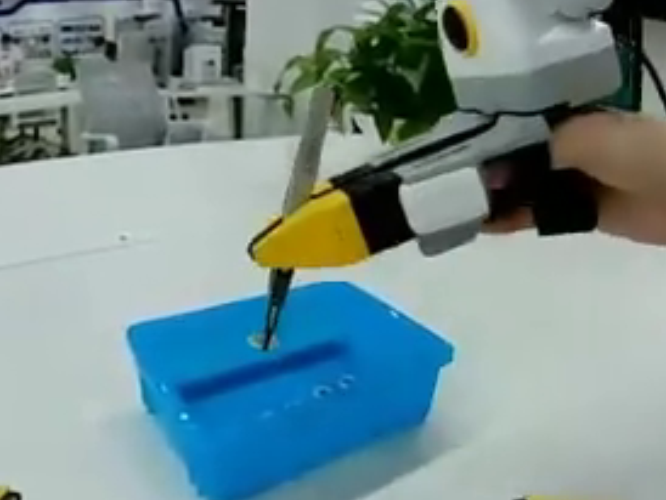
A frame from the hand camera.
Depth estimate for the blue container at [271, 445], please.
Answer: 23.4 cm
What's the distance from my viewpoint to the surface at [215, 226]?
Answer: 62.9 cm
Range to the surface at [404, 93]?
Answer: 70.6 cm
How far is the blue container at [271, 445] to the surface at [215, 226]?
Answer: 43.0 cm
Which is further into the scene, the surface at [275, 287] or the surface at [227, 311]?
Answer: the surface at [227, 311]
